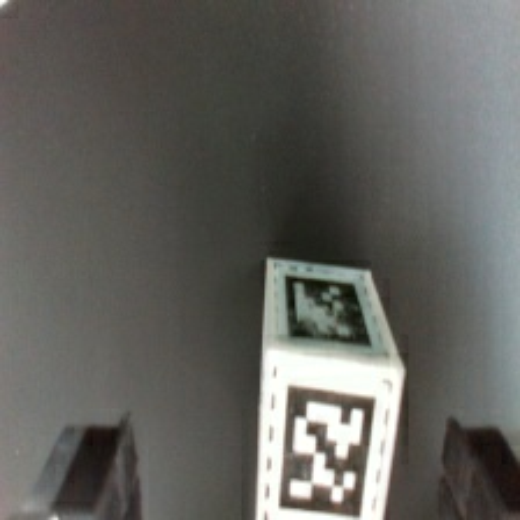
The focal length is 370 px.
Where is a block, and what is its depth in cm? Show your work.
Position in the image: (333, 372)
Opposite edges: (260, 388), (399, 394)
Size in the image = √((399 − 260)² + (394 − 388)²) = 139 px
Physical size ≈ 3.1 cm
Depth = focal length × physical size ÷ size in the image = 370 × 3.1 ÷ 139 = 8.3 cm
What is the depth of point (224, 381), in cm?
11.8
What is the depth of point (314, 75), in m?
0.098
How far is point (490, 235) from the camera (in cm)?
10.7
